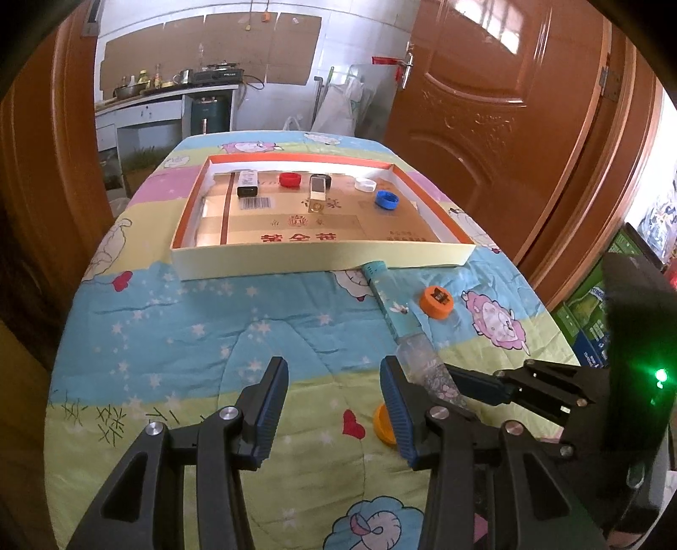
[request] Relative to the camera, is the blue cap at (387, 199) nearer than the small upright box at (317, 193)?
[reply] no
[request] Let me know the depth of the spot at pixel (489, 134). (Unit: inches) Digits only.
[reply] 20.9
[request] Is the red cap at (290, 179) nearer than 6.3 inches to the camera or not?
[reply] no
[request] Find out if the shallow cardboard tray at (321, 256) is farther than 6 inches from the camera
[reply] yes
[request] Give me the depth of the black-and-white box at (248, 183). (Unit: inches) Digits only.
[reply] 11.1
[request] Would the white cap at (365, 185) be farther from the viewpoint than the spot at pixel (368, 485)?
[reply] yes
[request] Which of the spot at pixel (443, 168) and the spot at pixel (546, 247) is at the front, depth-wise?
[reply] spot at pixel (546, 247)
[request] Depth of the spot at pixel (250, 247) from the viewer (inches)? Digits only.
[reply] 7.3
